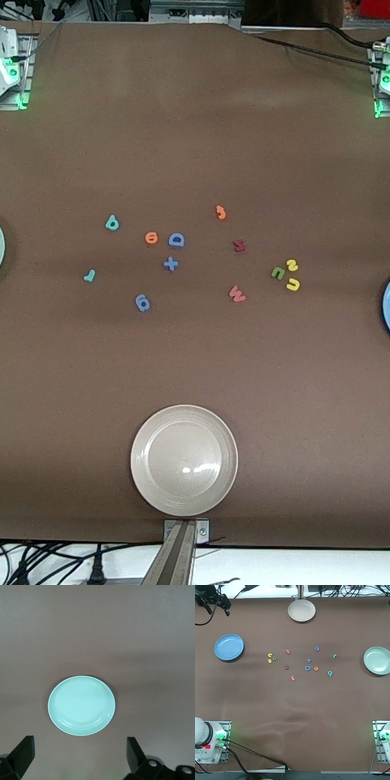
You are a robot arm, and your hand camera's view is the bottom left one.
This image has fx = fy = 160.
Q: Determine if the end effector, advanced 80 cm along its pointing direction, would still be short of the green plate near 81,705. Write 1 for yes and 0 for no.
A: 0
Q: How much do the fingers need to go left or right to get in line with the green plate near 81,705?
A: Left: 2.0 cm
